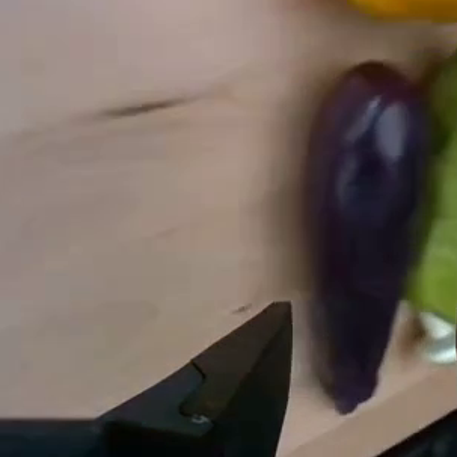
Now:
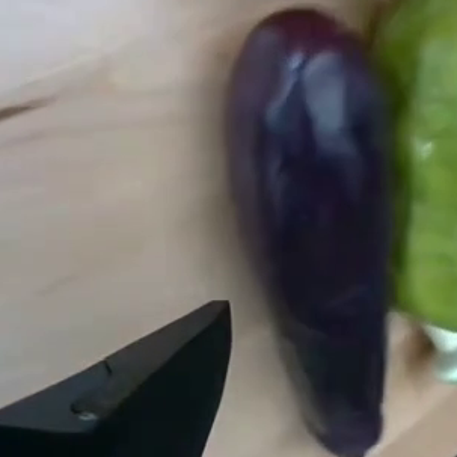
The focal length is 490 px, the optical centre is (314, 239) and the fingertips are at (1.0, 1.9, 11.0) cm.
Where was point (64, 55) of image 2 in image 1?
[199, 70]
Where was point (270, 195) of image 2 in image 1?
[335, 200]
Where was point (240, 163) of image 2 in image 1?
[316, 173]
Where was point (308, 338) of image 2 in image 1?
[337, 308]
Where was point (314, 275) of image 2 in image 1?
[355, 262]
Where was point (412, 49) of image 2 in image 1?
out of view
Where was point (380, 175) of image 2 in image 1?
[417, 198]
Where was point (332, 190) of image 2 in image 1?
[381, 204]
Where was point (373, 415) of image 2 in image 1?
[369, 378]
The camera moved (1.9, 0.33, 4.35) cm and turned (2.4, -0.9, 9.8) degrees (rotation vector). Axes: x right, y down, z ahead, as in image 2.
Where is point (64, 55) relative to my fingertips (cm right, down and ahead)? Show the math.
Same point in image 1: (199, 70)
Lens distortion: small
Without the rotation = (199, 70) rotated by (-2.4, 0.9, -9.8) degrees = (184, 114)
Shift in x = 184 - 64 = 120 px
Pixels from centre = 184 - 314 = -130 px
Depth = (focal length * move right - pixels from centre * move ahead) / shift = (490 * 1.9 - (-130) * 4.35) / 120 = (931 - (-565.5)) / 120 = 1496.5 / 120 = 12.5 cm
Right of the camera: about -6.5 cm
Down from the camera: about -4.8 cm
From the fingertips = (right, down, depth) - fingertips = (-6.5, -4.8, 12.5) - (1.0, 1.9, 11.0) = (-7.5, -6.7, 1.5) cm
Would the fingertips close on that exact spot? no
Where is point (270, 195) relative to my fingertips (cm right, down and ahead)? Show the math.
Same point in image 1: (335, 200)
Lens distortion: small
Without the rotation = (335, 200) rotated by (-2.4, 0.9, -9.8) degrees = (337, 217)
Shift in x = 337 - 270 = 67 px
Pixels from centre = 337 - 314 = 23 px
Depth = (focal length * move right - pixels from centre * move ahead) / shift = (490 * 1.9 - 23 * 4.35) / 67 = (931 - 100.05) / 67 = 830.95 / 67 = 12.4 cm
Right of the camera = (x - centre x) * depth / focal length = (270 - 314) * 12.4 / 490 = -1.1 cm
Down from the camera = (y - centre y) * depth / focal length = (195 - 239) * 12.4 / 490 = -1.1 cm
From the fingertips = (right, down, depth) - fingertips = (-1.1, -1.1, 12.4) - (1.0, 1.9, 11.0) = (-2.1, -3.0, 1.4) cm
Would the fingertips close on that exact spot? no
